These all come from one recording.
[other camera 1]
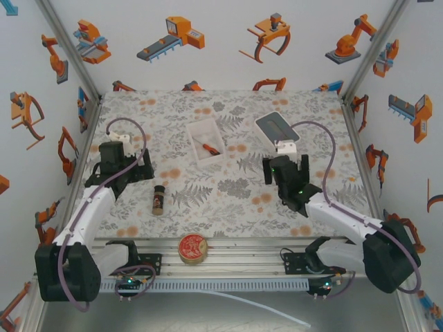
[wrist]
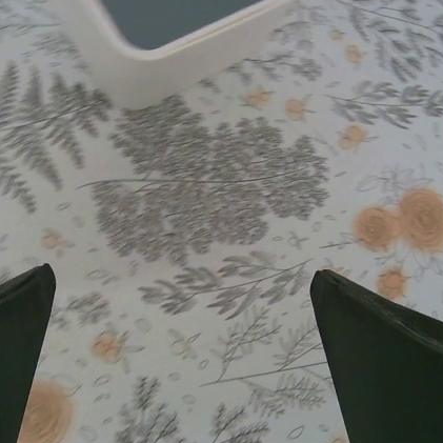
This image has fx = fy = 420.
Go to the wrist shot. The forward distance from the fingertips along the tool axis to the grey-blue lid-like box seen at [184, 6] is 14 centimeters.
